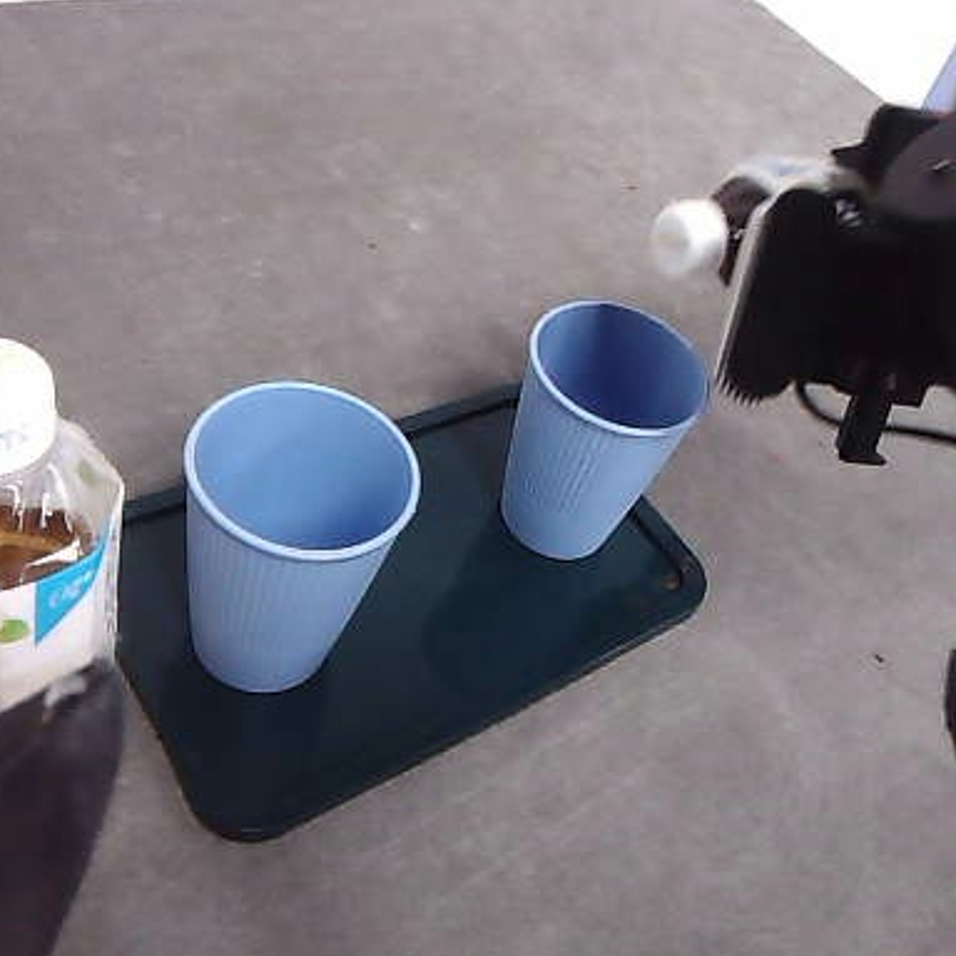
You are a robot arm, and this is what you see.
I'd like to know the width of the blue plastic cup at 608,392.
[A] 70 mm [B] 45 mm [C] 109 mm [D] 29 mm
A

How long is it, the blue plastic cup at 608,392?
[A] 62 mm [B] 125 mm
B

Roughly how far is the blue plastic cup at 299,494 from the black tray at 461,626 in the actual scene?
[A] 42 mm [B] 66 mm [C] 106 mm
C

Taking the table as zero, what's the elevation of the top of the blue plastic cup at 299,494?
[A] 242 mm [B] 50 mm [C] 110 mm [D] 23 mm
C

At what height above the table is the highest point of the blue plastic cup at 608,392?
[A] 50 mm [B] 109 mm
B

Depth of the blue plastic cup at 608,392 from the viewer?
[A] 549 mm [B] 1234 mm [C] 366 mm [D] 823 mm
A

